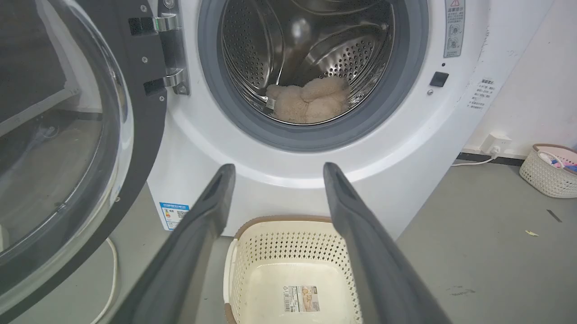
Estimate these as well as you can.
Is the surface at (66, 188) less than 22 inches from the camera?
Yes.

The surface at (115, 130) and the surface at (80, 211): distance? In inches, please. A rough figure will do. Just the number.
4

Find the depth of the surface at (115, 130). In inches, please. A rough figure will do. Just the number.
9

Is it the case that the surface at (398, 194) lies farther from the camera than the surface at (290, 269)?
No.

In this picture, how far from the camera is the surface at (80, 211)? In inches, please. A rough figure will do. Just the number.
9

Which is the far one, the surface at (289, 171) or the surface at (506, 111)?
surface at (506, 111)

